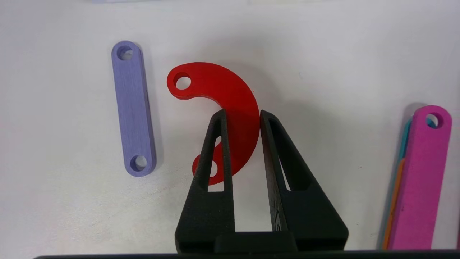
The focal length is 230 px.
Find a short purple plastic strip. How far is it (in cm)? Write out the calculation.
Location: (133, 108)
Endpoints: (124, 40), (142, 176)
Size in the image = √((142 - 124)² + (176 - 40)²) = 137 px
Actual size ≈ 8.7 cm
Depth = focal length × actual size / size in the image = 230 × 8.7 / 137 = 14.6 cm
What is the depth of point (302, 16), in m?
0.16
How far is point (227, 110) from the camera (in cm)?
13.0
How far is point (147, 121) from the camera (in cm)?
14.4
